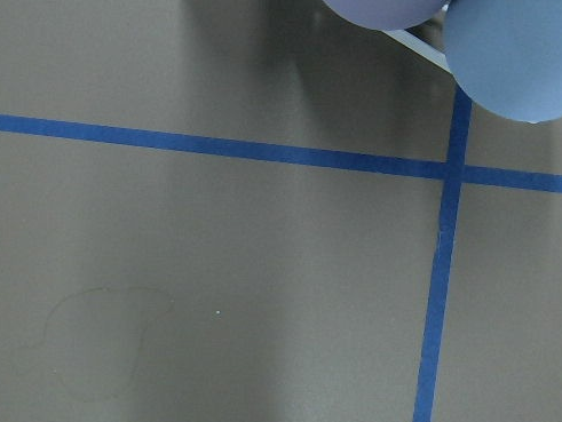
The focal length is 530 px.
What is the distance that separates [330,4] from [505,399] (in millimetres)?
238

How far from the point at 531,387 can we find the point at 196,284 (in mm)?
202

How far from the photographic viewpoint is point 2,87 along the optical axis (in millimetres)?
315

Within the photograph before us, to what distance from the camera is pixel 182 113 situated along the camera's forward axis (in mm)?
314

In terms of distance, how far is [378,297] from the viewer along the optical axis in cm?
31.1

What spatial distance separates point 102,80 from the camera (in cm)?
31.4

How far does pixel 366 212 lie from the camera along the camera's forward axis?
1.021ft

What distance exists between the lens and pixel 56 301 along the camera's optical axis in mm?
314

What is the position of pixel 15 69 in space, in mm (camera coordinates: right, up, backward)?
(-163, 87, -315)

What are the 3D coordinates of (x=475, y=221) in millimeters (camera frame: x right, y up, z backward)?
(111, -6, -310)

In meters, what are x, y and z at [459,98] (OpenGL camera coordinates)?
(0.102, 0.064, -0.311)

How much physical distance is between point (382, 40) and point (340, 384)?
20.2cm

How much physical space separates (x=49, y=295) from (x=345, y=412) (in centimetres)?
19.0

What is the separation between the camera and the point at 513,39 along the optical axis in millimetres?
208

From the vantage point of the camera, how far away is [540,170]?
310mm

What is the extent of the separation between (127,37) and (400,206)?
0.626ft

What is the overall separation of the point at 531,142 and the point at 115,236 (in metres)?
0.249

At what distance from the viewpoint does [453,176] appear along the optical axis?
31.1 centimetres
